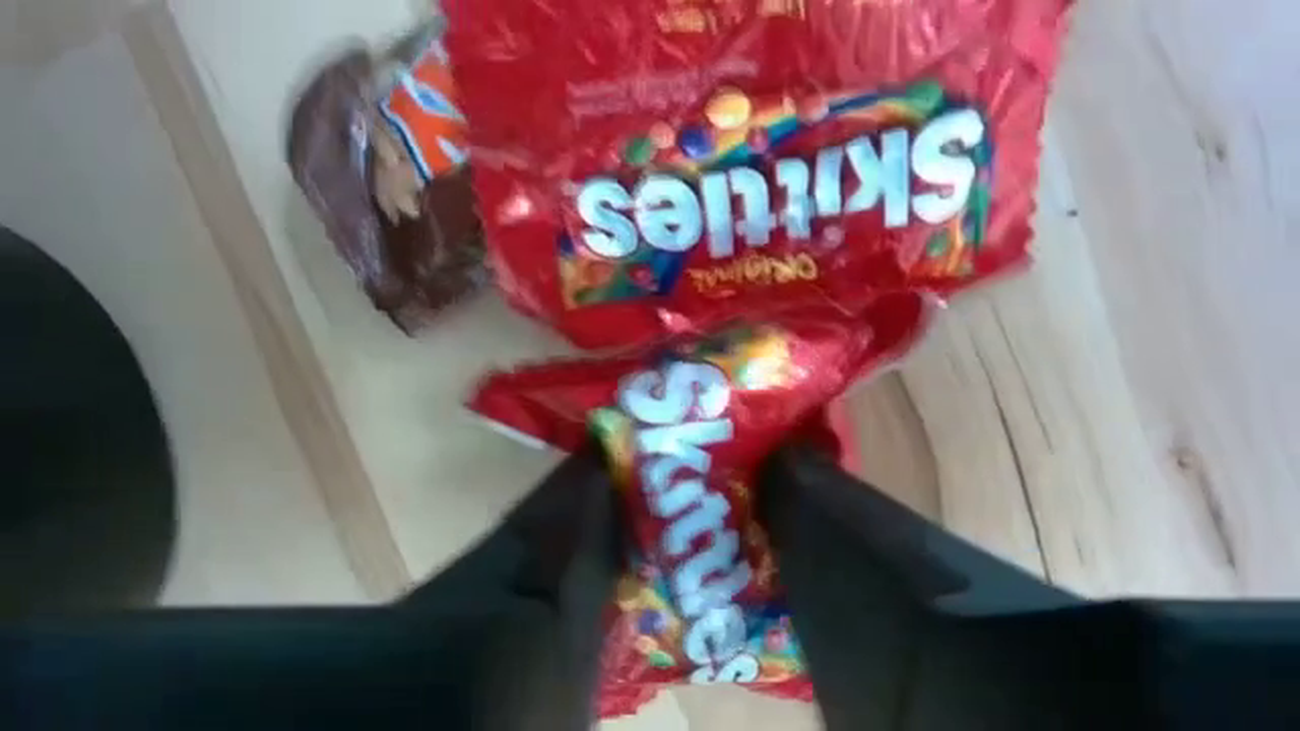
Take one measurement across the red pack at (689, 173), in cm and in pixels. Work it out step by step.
Physical span ≈ 7.1 cm
Endpoints: (474, 173), (1036, 173)
Apparent span = 1036 - 474 = 562 px
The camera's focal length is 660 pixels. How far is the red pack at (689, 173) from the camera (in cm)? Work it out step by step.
Distance from the camera = focal length * physical span / apparent span = 660 * 7.1 / 562 = 8.3 cm
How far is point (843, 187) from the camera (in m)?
0.081
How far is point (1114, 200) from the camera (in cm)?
8.9
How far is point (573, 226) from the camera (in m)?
0.085
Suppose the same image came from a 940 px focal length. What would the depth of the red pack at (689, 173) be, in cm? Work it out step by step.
Distance from the camera = focal length * physical span / apparent span = 940 * 7.1 / 562 = 11.9 cm
